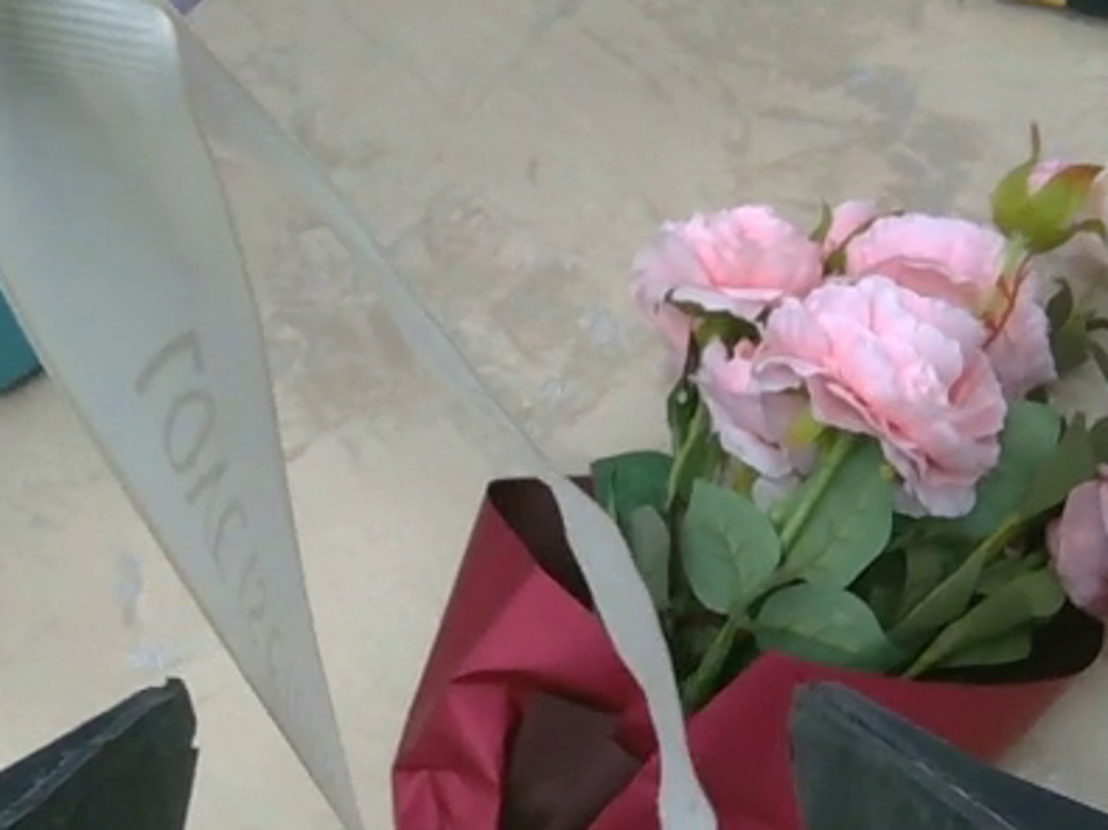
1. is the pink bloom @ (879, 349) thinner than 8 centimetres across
yes
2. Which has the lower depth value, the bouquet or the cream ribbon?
the cream ribbon
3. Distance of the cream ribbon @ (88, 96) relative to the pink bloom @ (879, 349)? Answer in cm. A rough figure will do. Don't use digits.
twenty-seven centimetres
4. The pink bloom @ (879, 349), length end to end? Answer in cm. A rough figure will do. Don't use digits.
seven centimetres
